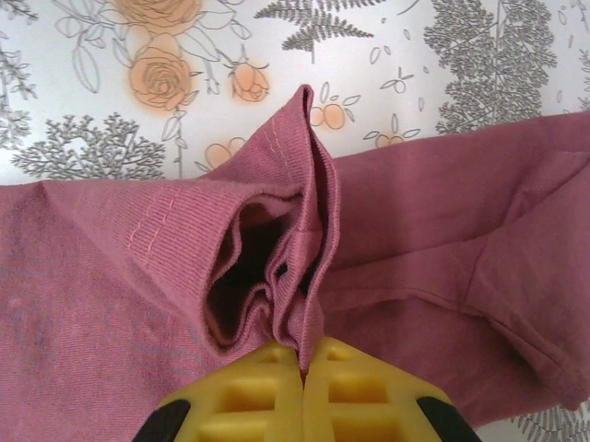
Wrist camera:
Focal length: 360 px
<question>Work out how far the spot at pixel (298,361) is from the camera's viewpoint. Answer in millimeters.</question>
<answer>It's 78 mm away.</answer>
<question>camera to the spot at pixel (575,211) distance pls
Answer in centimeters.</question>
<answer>Its depth is about 18.7 cm.</answer>
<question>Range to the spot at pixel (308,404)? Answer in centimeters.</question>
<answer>Close to 6.2 cm.</answer>
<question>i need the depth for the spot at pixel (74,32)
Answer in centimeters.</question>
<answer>Depth: 15.3 cm.</answer>
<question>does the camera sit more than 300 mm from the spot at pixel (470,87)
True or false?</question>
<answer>false</answer>
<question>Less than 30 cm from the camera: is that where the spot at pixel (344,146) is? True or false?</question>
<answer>true</answer>
